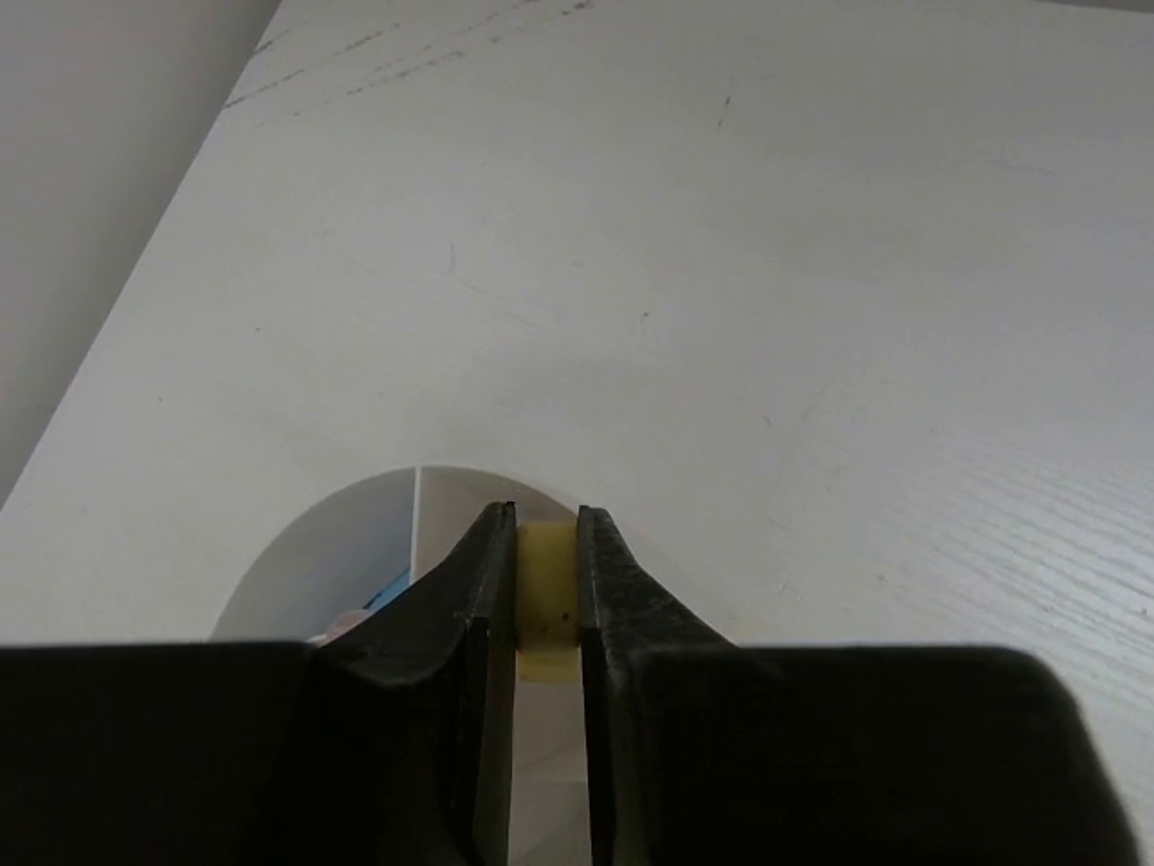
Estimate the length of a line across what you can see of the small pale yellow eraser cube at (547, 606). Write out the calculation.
Actual span ≈ 2.9 cm
Edges: (547, 522), (547, 682)
Apparent span = 682 − 522 = 160 px
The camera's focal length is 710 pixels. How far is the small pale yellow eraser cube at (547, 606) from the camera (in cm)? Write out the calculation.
Distance = focal length × actual span ÷ apparent span = 710 × 2.9 ÷ 160 = 12.9 cm
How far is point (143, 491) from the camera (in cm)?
35.6
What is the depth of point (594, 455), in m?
0.270
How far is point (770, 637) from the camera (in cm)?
23.1
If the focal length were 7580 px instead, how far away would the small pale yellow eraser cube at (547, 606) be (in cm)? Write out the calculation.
Distance = focal length × actual span ÷ apparent span = 7580 × 2.9 ÷ 160 = 137.4 cm
